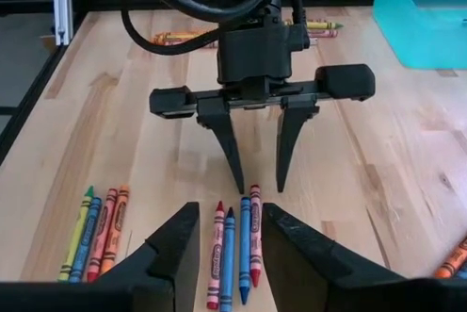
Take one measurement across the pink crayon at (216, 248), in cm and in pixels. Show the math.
Real size ≈ 9.0 cm
Opposite edges: (212, 309), (220, 201)
Apparent size = √((220 − 212)² + (309 − 201)²) = 108 px
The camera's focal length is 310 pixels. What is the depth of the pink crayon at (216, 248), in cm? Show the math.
Distance = focal length × real size / apparent size = 310 × 9.0 / 108 = 25.8 cm
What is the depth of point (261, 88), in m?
0.249
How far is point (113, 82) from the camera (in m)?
0.402
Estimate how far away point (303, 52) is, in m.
0.433
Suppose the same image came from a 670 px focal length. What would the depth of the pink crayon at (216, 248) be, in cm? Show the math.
Distance = focal length × real size / apparent size = 670 × 9.0 / 108 = 55.8 cm
